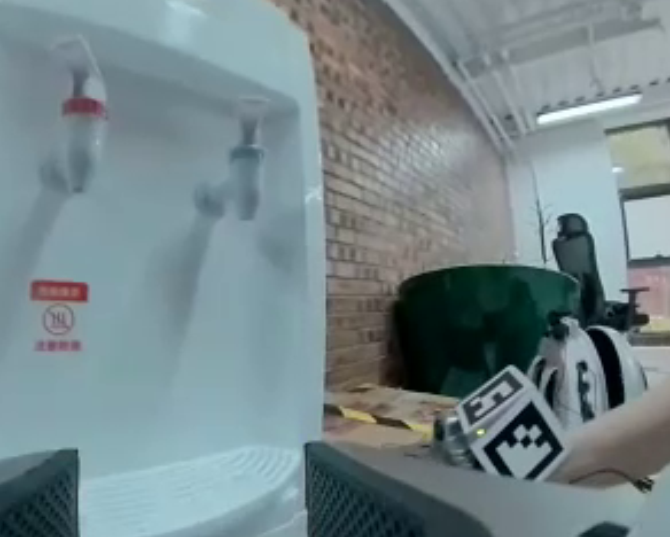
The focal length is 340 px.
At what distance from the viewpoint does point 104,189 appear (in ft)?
0.586

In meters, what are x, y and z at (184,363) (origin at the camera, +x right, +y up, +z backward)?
(-0.100, -0.067, -0.218)

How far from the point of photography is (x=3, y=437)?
118 mm

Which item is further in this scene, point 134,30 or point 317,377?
point 317,377

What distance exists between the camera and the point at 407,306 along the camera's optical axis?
146.3cm

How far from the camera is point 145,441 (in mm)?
189

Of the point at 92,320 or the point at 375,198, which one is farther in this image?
the point at 375,198

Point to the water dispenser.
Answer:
(134, 223)

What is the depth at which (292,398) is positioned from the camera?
0.896ft

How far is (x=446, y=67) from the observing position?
9.949ft

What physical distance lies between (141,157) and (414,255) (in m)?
1.721

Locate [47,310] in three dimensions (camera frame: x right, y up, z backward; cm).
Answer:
(-16.1, -2.5, -15.0)

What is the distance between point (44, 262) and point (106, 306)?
0.048 metres

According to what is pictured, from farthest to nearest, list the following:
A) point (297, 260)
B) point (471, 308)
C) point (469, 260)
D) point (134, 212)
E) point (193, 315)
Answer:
point (469, 260) → point (471, 308) → point (297, 260) → point (193, 315) → point (134, 212)

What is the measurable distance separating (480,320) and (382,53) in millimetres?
1482

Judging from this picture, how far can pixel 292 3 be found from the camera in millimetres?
1230

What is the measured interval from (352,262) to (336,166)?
14.19 inches

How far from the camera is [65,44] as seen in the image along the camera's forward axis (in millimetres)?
144
